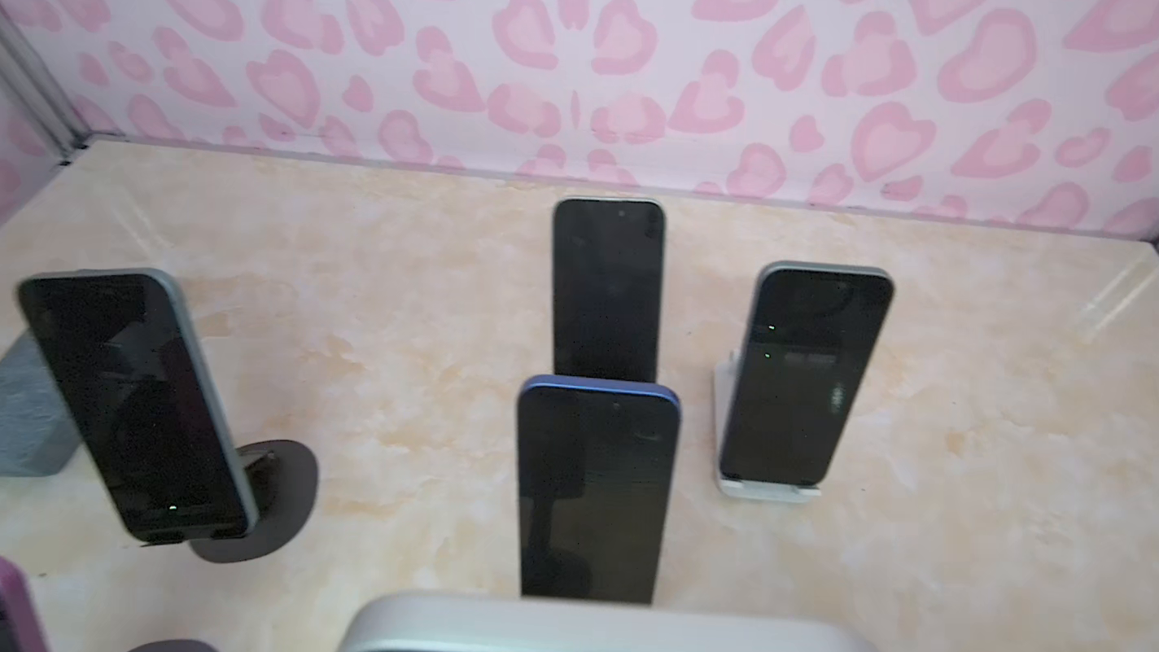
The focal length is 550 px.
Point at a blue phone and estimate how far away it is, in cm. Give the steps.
Pixel: (597, 428)
Edges: (518, 483), (669, 494)
Apparent size = sqrt((669 - 518)^2 + (494 - 483)^2) = 151 px
Real size: about 6.9 cm
Distance from the camera = focal length * real size / apparent size = 550 * 6.9 / 151 = 25.1 cm
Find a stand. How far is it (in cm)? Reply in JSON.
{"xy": [744, 489], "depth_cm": 37.1}
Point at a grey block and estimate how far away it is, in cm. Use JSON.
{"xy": [11, 435], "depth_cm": 36.5}
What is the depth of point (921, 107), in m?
0.50
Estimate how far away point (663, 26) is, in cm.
48.1
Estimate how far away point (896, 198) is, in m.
0.57
